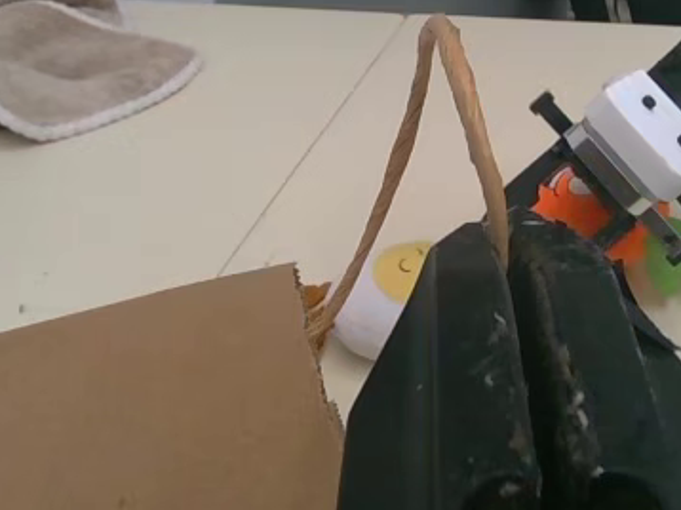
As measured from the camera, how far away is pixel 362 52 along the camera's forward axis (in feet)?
2.042

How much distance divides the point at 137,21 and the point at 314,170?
0.346m

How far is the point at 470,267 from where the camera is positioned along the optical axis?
73 mm

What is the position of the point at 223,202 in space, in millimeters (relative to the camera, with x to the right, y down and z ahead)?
(-69, -32, 463)

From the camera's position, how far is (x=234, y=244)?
42.7 centimetres

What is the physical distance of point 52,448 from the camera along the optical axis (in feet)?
0.404

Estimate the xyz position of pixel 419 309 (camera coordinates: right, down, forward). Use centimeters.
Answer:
(0.8, 0.5, 7.2)

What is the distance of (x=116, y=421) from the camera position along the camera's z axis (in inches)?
4.85

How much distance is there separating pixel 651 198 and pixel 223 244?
0.245 m

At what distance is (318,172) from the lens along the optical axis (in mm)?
476

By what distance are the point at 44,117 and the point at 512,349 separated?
0.553 m

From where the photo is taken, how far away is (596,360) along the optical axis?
0.062 meters

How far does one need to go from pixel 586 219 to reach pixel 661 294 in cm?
6.6

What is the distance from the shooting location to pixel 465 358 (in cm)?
6.4

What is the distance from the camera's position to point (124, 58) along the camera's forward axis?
62.8 cm

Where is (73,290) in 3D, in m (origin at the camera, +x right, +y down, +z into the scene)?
(-0.138, 0.017, 0.415)
